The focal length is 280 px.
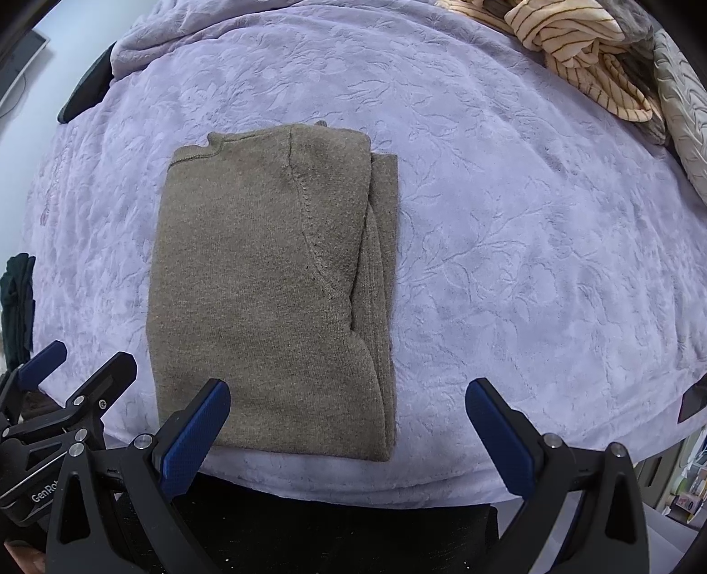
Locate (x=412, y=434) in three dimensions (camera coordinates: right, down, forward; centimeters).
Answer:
(4.5, 11.0, 18.6)

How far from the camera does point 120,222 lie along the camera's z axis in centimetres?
25.8

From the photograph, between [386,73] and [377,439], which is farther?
[386,73]

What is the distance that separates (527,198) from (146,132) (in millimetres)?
486

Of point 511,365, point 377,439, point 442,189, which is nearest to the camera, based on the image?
point 377,439

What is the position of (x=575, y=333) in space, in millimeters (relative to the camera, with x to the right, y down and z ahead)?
(208, 40, 198)

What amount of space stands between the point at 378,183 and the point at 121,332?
0.311 metres

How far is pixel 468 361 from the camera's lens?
0.195m

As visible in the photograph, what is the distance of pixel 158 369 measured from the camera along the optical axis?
171 millimetres

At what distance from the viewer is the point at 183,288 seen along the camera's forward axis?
0.604 feet

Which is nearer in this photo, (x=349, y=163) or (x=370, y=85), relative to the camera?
(x=349, y=163)

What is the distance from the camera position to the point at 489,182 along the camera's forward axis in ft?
0.746

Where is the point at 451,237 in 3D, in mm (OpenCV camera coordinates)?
(81, -42, 221)

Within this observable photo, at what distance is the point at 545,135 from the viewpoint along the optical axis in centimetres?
23.1

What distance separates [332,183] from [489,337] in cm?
16.4

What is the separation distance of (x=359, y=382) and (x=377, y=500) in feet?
0.401

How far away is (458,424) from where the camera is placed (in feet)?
0.604

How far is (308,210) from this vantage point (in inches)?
7.25

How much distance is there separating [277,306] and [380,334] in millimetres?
72

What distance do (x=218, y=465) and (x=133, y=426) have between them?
0.393ft

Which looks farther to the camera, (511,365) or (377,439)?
(511,365)

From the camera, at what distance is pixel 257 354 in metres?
0.182

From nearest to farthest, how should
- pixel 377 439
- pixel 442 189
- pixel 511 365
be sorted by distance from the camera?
pixel 377 439 < pixel 511 365 < pixel 442 189
